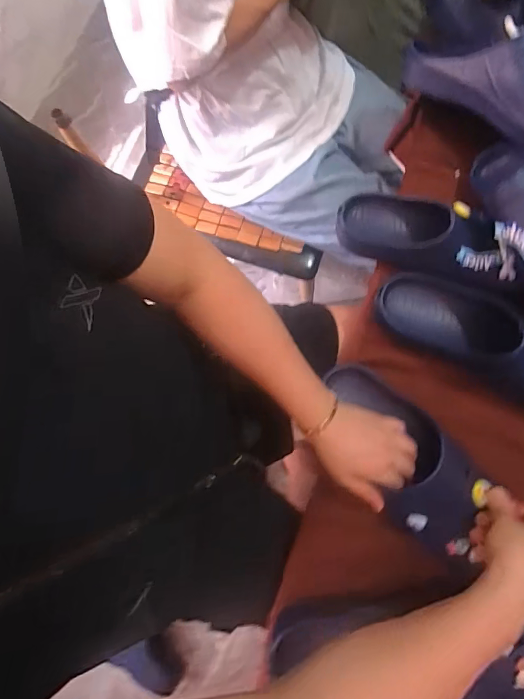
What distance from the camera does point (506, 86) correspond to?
17.67 inches

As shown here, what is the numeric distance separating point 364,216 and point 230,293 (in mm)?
254

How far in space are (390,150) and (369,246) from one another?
0.312 m

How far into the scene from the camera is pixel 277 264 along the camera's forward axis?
824mm

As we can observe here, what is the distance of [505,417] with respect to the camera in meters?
0.511

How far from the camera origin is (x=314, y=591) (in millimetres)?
511

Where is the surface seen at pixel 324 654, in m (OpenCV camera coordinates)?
(0.053, 0.224, 0.339)

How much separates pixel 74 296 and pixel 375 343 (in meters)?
0.395

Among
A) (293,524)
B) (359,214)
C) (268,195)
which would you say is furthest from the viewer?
(268,195)

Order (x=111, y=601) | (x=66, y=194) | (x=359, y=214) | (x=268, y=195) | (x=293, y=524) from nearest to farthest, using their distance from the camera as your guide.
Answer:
(x=66, y=194)
(x=111, y=601)
(x=359, y=214)
(x=293, y=524)
(x=268, y=195)

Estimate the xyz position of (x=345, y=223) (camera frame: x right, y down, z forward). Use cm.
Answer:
(11.9, -17.8, 53.3)

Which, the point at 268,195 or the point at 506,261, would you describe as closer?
the point at 506,261

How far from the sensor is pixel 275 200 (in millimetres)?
705

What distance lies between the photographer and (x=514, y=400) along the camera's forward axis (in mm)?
502

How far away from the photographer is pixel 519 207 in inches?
16.33

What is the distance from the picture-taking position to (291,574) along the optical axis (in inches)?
20.82

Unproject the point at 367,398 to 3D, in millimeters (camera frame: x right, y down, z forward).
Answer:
(139, 56, 516)

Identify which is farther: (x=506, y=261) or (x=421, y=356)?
(x=421, y=356)

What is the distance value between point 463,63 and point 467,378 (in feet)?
1.394

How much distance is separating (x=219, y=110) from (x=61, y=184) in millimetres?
419

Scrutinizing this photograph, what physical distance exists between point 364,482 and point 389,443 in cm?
5.0

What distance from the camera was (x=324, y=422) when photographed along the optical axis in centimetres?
45.7

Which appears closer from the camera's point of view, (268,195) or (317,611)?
(317,611)
